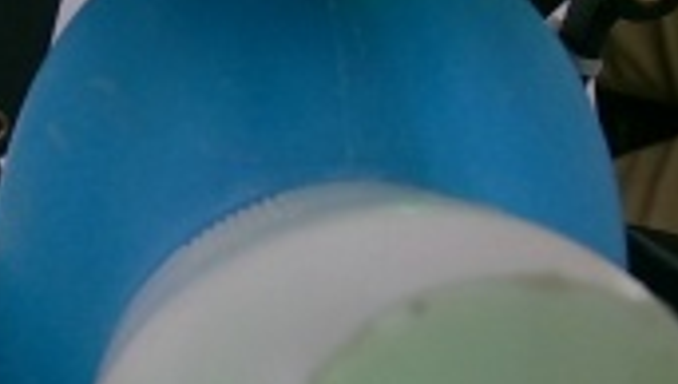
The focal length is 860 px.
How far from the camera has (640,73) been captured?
1.668 ft

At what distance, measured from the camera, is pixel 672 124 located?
0.54 metres

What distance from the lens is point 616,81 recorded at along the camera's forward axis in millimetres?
523

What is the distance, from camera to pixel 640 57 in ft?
1.62
